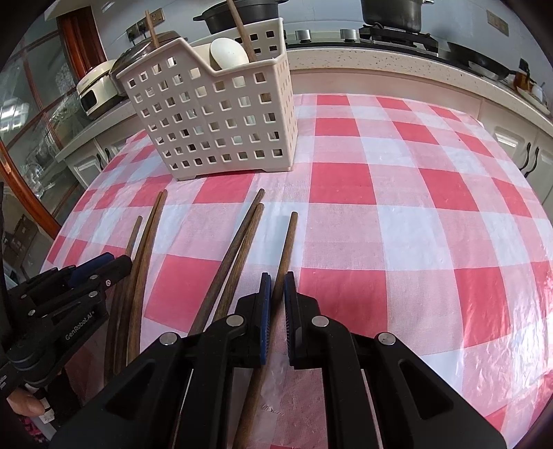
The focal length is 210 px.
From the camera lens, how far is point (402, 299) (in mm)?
110

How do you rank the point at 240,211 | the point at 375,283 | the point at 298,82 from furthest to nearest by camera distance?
the point at 298,82, the point at 240,211, the point at 375,283

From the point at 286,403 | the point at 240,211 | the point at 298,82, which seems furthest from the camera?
the point at 298,82

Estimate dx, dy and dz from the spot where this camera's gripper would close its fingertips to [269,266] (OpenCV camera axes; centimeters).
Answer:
(-0.7, -1.1, 1.3)

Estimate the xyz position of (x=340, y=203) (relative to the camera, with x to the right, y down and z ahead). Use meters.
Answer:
(0.050, -0.020, 0.165)

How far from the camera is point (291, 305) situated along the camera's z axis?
92mm

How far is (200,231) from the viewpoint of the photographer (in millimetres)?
173

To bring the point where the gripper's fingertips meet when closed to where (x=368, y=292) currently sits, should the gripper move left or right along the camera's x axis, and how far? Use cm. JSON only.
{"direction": "right", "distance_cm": 5.5}

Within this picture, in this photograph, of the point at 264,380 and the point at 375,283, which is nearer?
the point at 264,380

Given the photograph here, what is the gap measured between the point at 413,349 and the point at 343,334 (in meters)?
0.065

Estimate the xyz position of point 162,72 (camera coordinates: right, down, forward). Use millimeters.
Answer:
(-95, -130, 121)

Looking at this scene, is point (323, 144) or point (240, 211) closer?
point (240, 211)

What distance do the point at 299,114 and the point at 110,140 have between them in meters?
0.620

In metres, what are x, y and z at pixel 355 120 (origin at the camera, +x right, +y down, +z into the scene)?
(0.108, -0.149, 0.255)

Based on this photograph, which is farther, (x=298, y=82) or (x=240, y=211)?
(x=298, y=82)

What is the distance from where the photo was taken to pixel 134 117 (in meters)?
0.416

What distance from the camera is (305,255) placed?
14.2 cm

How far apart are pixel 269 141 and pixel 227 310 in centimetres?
13.9

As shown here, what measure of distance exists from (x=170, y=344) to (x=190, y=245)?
112 mm

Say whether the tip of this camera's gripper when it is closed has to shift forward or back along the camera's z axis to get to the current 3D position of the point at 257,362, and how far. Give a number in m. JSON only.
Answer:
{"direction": "back", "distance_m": 0.064}

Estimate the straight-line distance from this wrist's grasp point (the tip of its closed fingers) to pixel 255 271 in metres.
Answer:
0.021

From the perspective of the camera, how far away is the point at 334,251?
14.0cm

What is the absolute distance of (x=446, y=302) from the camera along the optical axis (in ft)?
0.328

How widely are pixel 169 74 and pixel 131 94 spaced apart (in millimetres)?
51

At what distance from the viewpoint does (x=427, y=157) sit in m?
0.188

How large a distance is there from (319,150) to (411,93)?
0.290 meters

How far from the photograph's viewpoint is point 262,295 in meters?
0.099
